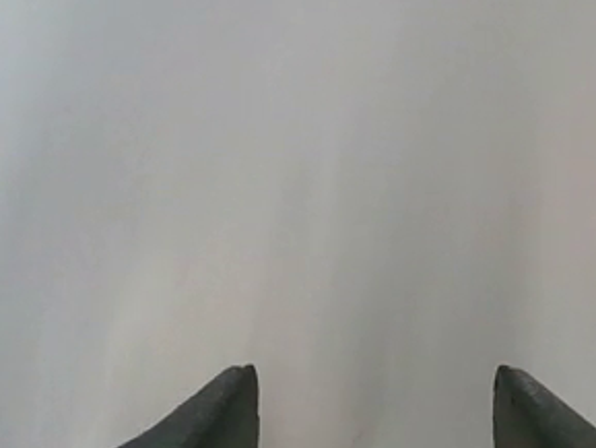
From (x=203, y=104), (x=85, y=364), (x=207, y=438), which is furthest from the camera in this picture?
(x=203, y=104)

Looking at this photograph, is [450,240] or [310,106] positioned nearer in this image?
[450,240]

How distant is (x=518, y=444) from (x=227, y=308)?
37.5 centimetres

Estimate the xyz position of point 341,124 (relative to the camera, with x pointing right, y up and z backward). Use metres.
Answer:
(0.027, 0.059, -0.498)

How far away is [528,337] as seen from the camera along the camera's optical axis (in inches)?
16.08

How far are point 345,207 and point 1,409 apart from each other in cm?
25.1

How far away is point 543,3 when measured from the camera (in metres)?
0.477

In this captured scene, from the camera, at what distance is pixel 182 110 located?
54.6cm

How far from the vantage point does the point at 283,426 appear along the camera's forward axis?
0.442 m

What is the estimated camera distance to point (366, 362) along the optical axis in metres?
0.437

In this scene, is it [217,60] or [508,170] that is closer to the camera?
[508,170]

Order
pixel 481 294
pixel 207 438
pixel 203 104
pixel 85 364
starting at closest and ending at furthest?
pixel 207 438 → pixel 481 294 → pixel 85 364 → pixel 203 104

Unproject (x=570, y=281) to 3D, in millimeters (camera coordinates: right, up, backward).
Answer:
(143, -30, -411)

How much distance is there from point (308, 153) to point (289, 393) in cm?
14.6

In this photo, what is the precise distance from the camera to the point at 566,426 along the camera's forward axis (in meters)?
0.106

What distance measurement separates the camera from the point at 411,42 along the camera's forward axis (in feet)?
1.644

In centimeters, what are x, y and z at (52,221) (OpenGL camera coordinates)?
(-16.0, 0.0, -55.3)

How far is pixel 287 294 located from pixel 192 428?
36.0 centimetres

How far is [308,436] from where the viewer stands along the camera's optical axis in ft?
1.424

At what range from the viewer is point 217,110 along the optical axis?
53.6 centimetres

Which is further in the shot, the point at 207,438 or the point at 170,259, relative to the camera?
the point at 170,259

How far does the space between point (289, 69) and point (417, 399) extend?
229 millimetres

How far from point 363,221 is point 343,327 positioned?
2.48 inches
